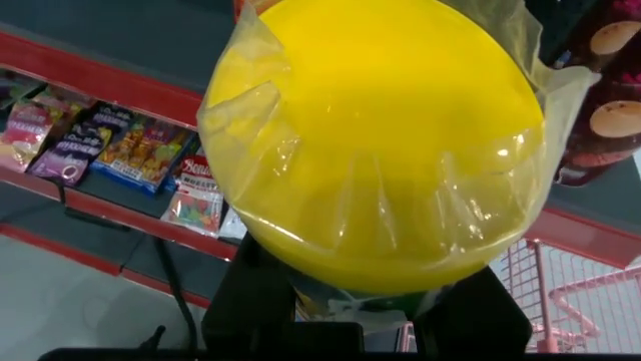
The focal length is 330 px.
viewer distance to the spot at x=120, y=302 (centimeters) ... 104.4
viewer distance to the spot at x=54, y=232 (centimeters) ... 103.8
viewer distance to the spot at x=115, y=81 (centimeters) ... 34.9
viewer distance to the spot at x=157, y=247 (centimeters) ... 105.0
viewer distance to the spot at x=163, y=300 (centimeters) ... 106.2
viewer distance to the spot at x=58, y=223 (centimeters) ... 105.4
